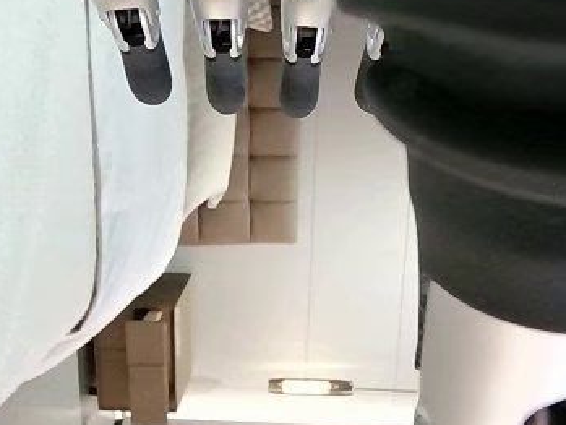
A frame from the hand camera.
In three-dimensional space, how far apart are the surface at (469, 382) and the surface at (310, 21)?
Approximately 4.2 inches.
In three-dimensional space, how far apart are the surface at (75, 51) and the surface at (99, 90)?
Approximately 3.8 inches.
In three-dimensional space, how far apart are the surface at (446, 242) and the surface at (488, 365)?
Approximately 0.7 inches.
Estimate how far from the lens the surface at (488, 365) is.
Approximately 2.7 inches.
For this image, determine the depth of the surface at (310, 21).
Approximately 5.6 inches.
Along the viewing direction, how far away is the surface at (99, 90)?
Approximately 32.3 inches.
